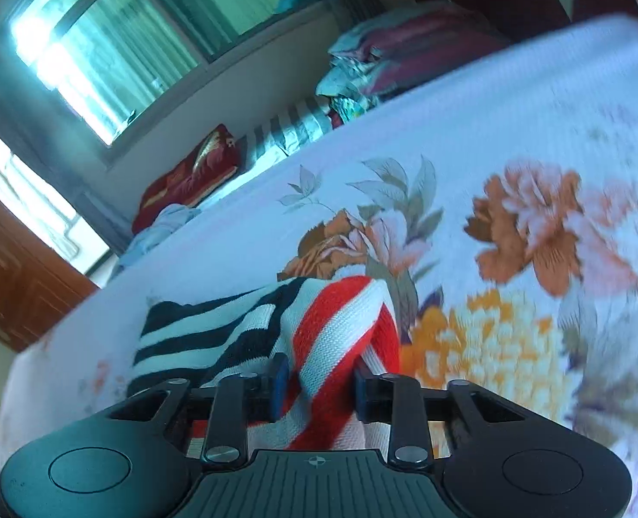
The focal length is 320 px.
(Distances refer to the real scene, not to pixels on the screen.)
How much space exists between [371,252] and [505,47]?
2.657 ft

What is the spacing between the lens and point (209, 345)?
20.6 cm

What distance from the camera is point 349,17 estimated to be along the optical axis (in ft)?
4.244

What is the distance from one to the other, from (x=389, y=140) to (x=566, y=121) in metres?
0.190

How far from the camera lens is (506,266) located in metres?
0.178

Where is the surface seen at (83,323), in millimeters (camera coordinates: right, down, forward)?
(-465, 116, 499)

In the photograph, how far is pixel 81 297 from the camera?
7.221ft

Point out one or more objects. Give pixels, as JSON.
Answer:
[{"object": "garment", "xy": [274, 326]}]

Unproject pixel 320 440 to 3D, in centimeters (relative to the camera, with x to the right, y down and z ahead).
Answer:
(0.1, 7.1, 11.2)

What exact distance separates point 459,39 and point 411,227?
738 millimetres

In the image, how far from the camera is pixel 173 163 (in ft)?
5.566

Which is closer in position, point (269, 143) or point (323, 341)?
point (323, 341)

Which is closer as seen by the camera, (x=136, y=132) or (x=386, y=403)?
(x=386, y=403)

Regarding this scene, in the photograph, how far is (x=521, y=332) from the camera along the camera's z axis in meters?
0.149

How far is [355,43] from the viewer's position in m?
0.770

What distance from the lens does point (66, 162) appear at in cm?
147.3

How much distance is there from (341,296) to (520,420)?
0.101 m

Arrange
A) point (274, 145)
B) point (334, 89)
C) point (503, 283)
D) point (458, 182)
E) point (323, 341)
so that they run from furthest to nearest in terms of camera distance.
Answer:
point (274, 145), point (334, 89), point (458, 182), point (503, 283), point (323, 341)
